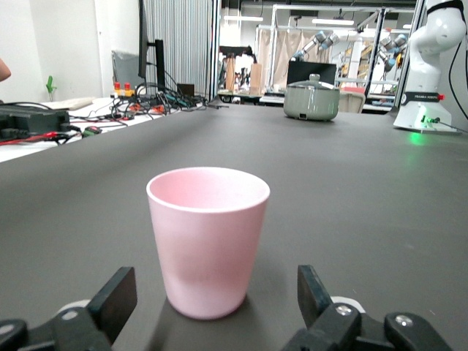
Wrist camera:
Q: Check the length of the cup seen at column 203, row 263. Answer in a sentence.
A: The maximum extent of the cup seen at column 203, row 263 is roughly 4.1 in.
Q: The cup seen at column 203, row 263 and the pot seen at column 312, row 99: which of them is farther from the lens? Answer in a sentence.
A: Of the cup seen at column 203, row 263 and the pot seen at column 312, row 99, the more distant from the viewpoint is the pot.
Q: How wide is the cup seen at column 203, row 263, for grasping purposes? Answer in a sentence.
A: For the cup seen at column 203, row 263, the width is 2.5 in.
